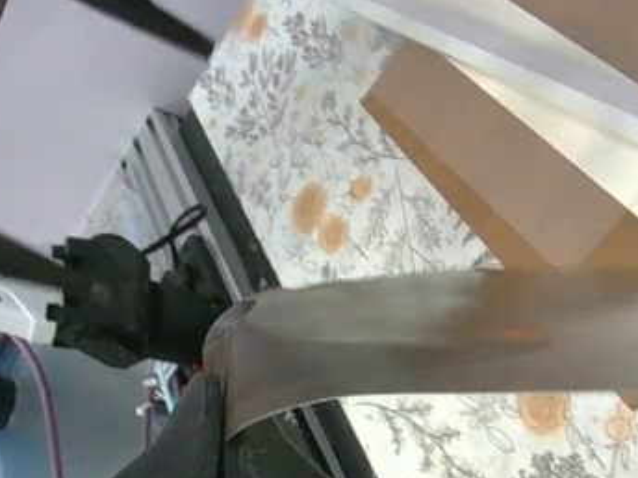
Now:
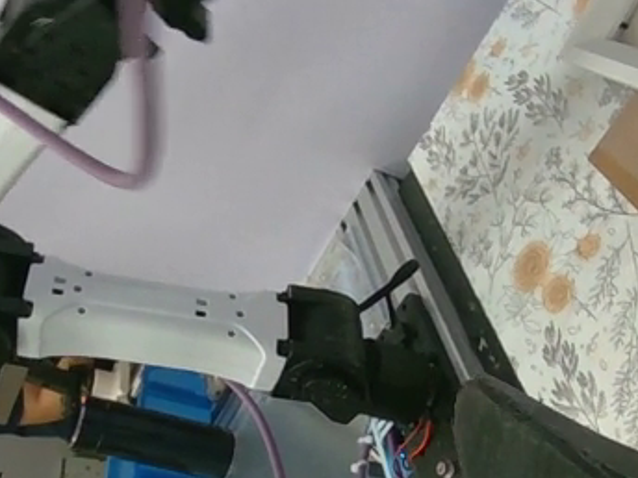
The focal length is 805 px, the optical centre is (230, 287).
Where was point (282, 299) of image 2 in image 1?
[58, 254]
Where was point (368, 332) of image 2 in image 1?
[152, 274]
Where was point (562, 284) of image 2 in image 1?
[337, 225]
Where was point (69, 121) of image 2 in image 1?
moved
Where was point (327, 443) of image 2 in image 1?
[110, 387]
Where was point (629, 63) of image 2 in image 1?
[398, 11]
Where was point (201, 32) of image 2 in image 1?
moved
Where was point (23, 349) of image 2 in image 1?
out of view
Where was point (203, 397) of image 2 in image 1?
out of view
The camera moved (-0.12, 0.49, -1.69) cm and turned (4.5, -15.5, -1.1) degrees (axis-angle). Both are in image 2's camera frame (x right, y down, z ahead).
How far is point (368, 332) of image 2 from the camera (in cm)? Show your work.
In image 1: (152, 274)
Lens distortion: small
Corrected for the turn = (152, 274) rotated by (-4.5, 15.5, 1.1) degrees = (371, 338)
Parallax in y = 338 - 332 = 6 px, too small to triangulate
Estimated depth ≈ 79.5 cm
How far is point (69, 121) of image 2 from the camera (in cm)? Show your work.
In image 1: it moved, so can't triangulate
Estimated depth ≈ 42.3 cm
